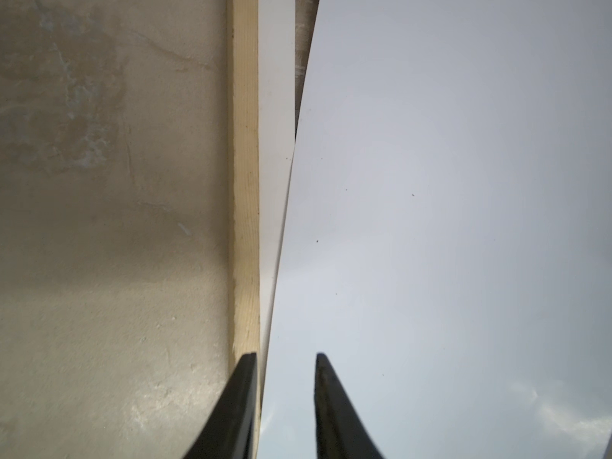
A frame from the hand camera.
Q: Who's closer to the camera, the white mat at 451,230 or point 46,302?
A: Point 46,302.
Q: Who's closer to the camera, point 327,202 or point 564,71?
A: Point 327,202.
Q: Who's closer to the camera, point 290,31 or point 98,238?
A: Point 98,238.
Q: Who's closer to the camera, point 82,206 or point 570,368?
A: Point 82,206.
